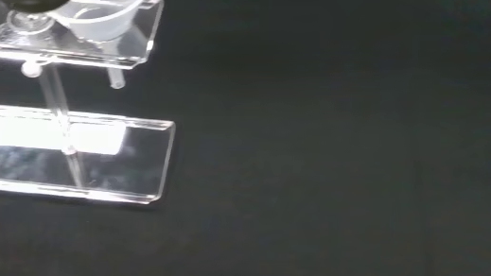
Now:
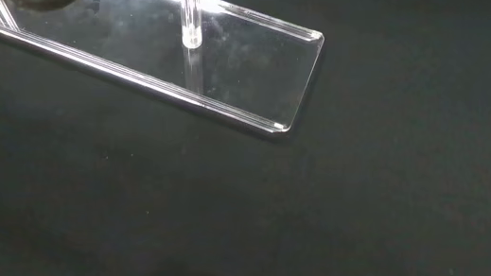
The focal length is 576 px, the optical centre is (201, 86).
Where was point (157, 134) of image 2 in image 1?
[52, 228]
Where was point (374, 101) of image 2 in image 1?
[220, 161]
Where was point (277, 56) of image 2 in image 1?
[140, 144]
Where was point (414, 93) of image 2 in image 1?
[248, 148]
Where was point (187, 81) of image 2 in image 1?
[71, 180]
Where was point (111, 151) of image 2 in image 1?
[13, 252]
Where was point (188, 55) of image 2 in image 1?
[68, 159]
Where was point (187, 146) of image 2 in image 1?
[79, 231]
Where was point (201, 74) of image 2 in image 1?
[82, 171]
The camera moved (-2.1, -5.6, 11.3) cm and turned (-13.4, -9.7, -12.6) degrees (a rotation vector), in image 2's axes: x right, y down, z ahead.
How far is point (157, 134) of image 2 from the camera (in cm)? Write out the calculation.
In image 1: (52, 228)
Lens distortion: small
Corrected for the turn = (52, 228) rotated by (13.4, 9.7, 12.6) degrees = (143, 66)
Shift in y = 66 - 134 = -68 px
Pixels from centre = 66 - 86 = -20 px
Depth = (focal length * move down - pixels from centre * move ahead) / shift = (576 * (-5.6) - (-20) * 11.3) / (-68) = (-3225.6 - (-226)) / (-68) = -2999.6 / (-68) = 44.1 cm
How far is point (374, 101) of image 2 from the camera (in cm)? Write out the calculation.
In image 1: (220, 161)
Lens distortion: small
Corrected for the turn = (220, 161) rotated by (13.4, 9.7, 12.6) degrees = (316, 40)
Shift in y = 40 - 101 = -61 px
Pixels from centre = 40 - 86 = -46 px
Depth = (focal length * move down - pixels from centre * move ahead) / shift = (576 * (-5.6) - (-46) * 11.3) / (-61) = (-3225.6 - (-519.8)) / (-61) = -2705.8 / (-61) = 44.4 cm
